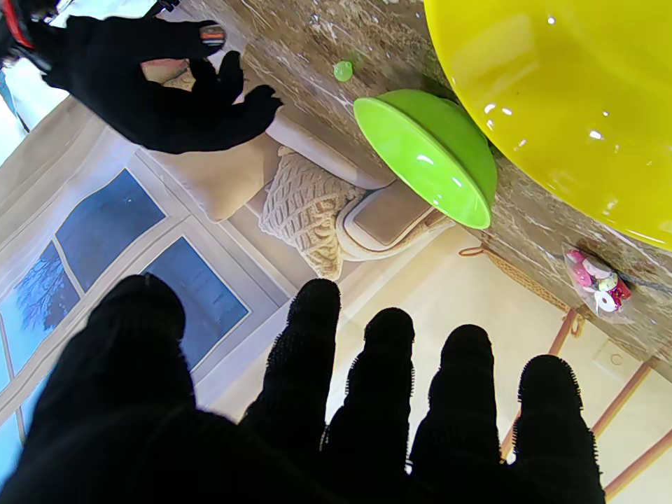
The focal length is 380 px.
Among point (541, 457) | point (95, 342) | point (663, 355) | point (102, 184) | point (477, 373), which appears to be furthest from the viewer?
point (102, 184)

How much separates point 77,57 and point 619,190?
31.3 centimetres

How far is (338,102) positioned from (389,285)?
0.287m

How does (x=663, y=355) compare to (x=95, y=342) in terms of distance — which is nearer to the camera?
(x=95, y=342)

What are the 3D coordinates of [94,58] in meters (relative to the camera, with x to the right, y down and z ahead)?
(-0.153, -0.122, 0.243)

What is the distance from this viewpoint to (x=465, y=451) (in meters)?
0.088

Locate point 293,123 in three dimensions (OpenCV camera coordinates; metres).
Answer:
(-0.079, -0.241, 0.722)

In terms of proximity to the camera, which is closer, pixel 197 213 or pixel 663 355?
pixel 663 355

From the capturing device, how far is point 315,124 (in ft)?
2.212

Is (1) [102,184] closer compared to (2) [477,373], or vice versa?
(2) [477,373]

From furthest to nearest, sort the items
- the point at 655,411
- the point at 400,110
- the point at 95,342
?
the point at 655,411 → the point at 400,110 → the point at 95,342

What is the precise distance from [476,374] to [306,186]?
601mm

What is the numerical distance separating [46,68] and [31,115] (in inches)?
107.39

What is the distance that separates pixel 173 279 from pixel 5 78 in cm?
271.7

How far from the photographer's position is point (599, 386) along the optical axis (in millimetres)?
493

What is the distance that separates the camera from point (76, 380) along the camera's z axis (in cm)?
6.2

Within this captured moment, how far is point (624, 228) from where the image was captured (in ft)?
0.508

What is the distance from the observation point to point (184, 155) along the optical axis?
0.785 meters

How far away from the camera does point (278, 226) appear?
0.661 metres

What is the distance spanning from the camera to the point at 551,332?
53.0 centimetres

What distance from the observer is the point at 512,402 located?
0.507m

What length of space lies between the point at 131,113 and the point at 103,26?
0.167 ft

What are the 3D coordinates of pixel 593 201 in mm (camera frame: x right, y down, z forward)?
(109, -21, 160)
